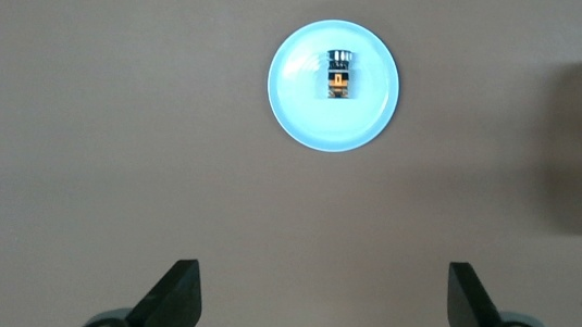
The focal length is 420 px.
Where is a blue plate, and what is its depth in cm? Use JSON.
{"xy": [329, 124], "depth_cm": 61.5}
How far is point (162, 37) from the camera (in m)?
0.614
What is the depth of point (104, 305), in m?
0.656
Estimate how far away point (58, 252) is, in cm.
64.9
